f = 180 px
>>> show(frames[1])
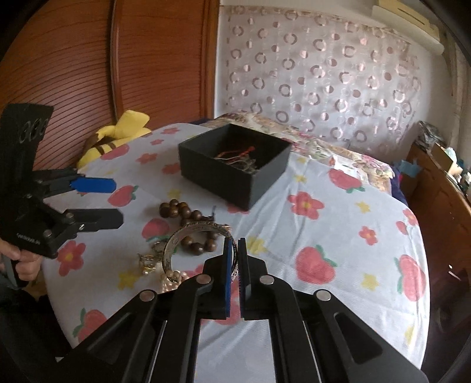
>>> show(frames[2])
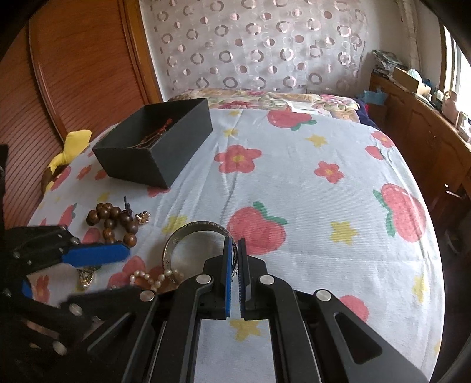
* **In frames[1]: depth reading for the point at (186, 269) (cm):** 16.5
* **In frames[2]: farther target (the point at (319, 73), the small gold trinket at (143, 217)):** point at (319, 73)
